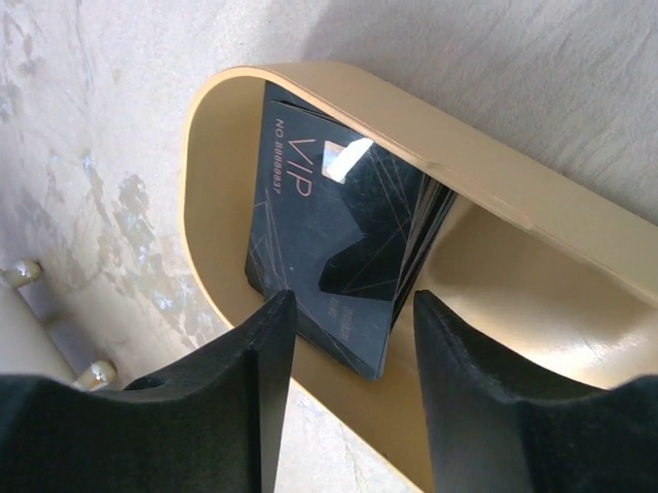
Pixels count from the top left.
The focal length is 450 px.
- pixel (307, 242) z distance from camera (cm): 15.0
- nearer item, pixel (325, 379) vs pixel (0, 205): pixel (325, 379)
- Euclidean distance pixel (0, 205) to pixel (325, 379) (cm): 44.0
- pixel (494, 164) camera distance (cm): 10.6
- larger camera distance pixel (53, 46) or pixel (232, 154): pixel (53, 46)
